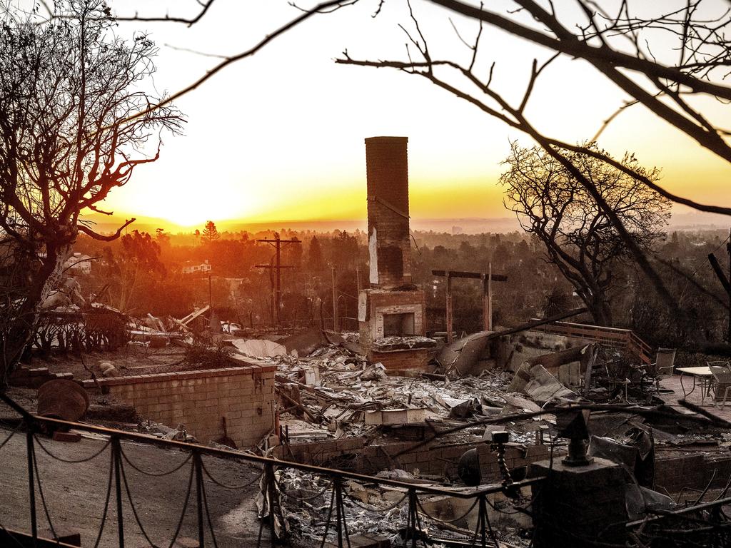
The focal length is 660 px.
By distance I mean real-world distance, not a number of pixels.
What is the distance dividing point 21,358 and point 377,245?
10.5m

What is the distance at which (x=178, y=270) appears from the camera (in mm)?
33000

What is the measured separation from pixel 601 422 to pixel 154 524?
29.6ft

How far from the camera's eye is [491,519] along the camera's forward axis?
27.8ft

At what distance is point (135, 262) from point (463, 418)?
54.9 feet

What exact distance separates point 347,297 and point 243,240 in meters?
16.6

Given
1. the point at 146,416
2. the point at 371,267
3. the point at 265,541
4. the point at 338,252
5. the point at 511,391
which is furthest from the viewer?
the point at 338,252

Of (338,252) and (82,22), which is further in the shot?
(338,252)

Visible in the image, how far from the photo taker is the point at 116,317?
15.1m

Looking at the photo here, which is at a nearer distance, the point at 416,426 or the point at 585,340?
the point at 416,426

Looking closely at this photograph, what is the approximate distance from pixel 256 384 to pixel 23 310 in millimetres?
4362

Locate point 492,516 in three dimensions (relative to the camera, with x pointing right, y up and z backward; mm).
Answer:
(1632, -3130, -8508)

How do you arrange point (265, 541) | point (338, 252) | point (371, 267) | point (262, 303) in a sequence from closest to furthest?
point (265, 541) < point (371, 267) < point (262, 303) < point (338, 252)

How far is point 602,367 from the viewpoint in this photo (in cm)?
1659

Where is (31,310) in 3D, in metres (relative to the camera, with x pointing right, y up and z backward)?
(-6.04, -0.65, -11.95)

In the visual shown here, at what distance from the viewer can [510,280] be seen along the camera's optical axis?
3841cm

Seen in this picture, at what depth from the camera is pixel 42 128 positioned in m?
11.9

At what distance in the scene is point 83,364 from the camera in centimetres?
1295

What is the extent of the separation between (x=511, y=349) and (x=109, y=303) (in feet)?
39.6

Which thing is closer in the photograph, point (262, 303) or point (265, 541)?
point (265, 541)

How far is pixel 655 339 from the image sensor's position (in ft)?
66.7

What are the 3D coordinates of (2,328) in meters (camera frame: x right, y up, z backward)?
(-6.18, -0.93, -11.26)

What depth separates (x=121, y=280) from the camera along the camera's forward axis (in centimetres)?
2361
